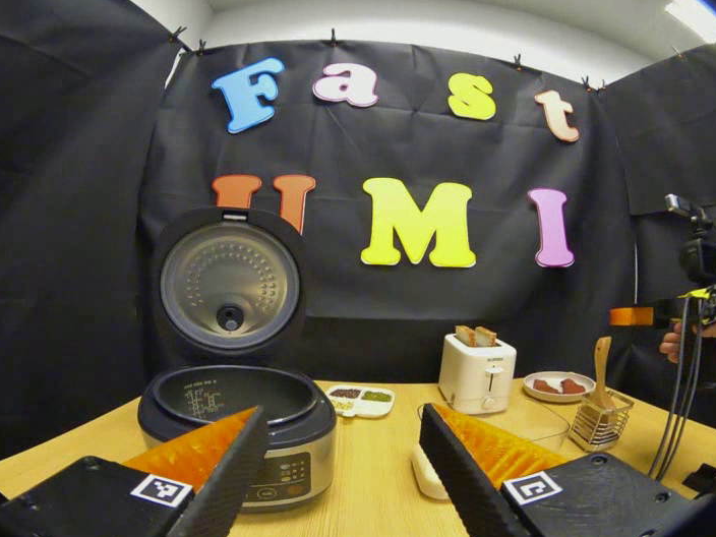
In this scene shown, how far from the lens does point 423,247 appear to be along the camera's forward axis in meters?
0.918

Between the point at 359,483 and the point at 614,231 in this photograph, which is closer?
the point at 359,483

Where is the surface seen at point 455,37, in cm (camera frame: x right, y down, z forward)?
(43.4, -116.2, 103.2)

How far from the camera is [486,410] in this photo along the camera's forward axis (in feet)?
1.801

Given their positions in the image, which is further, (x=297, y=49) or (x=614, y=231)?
(x=297, y=49)

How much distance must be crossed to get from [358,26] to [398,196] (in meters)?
0.949

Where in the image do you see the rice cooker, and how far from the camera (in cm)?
(296,460), 26.0 cm

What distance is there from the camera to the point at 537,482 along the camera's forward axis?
0.063 meters

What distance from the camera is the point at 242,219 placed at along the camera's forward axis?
16.97 inches

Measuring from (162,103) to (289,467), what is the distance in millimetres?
1252

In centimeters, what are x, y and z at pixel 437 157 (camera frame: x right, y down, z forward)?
(25.1, -39.6, 94.1)

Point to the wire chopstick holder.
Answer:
[601, 420]

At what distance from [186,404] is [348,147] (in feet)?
2.891

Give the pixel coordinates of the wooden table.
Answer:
[365, 522]

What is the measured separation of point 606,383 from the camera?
765mm

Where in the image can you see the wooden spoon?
(600, 366)

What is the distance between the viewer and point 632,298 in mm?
785

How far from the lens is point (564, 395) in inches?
22.89

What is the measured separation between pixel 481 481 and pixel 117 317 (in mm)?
1015

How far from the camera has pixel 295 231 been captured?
1.504ft

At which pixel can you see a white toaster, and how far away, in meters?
[477,373], 0.561 meters

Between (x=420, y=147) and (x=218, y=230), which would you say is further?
(x=420, y=147)
